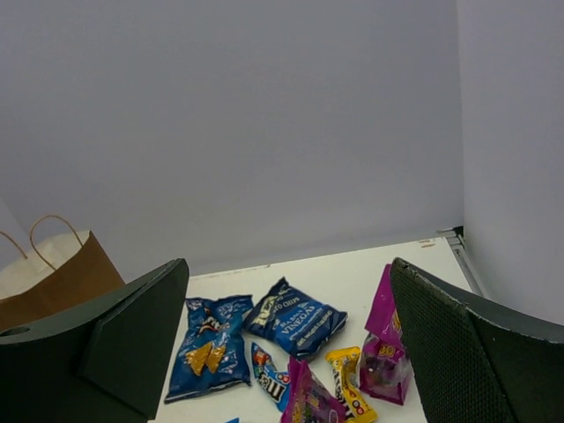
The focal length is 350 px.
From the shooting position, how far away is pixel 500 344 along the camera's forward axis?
0.230 ft

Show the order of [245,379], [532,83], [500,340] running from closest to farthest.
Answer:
[500,340] → [532,83] → [245,379]

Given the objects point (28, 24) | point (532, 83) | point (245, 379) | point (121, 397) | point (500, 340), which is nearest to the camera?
point (500, 340)

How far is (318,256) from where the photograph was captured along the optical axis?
0.941m

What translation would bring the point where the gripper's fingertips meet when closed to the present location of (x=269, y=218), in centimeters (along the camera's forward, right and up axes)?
(75.0, -5.0, 1.3)

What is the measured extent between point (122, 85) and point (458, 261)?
837mm

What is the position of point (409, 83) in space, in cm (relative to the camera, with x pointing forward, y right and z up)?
(70.4, 24.6, 27.3)

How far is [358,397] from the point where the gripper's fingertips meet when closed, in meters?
0.467

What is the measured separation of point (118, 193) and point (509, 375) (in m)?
0.974

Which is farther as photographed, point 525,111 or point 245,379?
point 245,379

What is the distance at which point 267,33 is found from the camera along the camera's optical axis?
2.234 feet

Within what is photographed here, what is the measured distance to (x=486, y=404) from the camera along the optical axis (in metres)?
0.076

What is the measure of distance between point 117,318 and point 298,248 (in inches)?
33.64

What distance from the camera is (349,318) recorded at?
0.693m

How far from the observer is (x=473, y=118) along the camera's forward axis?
66.6 centimetres

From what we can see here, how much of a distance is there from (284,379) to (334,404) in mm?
116

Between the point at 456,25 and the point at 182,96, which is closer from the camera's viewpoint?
the point at 456,25

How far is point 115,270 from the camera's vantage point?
0.805 m

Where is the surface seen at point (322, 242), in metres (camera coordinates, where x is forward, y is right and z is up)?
(0.922, 0.088, -0.068)

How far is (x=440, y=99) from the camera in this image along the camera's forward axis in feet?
2.342

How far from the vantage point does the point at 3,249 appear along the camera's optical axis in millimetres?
937

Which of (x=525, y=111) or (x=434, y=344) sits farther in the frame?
(x=525, y=111)

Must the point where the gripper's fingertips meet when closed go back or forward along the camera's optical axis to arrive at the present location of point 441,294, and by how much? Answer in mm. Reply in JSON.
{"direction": "back", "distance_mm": 50}

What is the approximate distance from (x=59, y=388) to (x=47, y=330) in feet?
0.042

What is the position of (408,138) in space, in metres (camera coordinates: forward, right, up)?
(0.761, 0.263, 0.172)

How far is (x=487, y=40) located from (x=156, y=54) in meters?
0.625

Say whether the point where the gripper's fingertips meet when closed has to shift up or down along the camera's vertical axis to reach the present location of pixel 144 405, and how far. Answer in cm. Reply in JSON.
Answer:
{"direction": "down", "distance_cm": 4.0}
